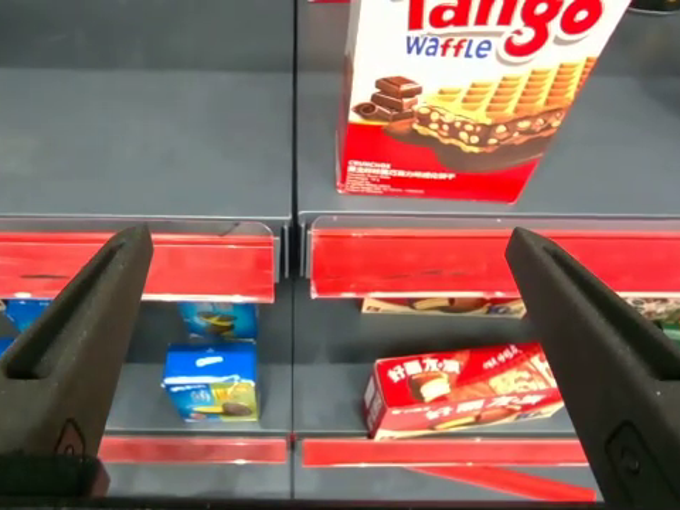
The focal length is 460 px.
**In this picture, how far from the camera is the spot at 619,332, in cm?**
about 9.5 cm

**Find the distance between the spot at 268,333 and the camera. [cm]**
about 61.7 cm

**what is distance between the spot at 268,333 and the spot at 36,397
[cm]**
about 55.7 cm

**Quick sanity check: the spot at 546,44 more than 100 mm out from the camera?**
yep

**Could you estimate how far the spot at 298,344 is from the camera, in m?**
about 0.612 m

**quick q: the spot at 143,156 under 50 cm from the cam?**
yep

